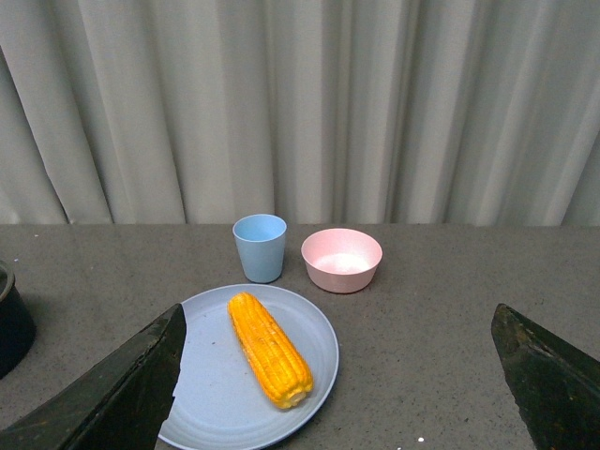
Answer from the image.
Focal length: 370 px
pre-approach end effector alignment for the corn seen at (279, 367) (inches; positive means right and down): -1.1, +9.2
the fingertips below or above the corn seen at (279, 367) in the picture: above
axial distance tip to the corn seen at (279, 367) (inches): 6.9
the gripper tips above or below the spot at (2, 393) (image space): above
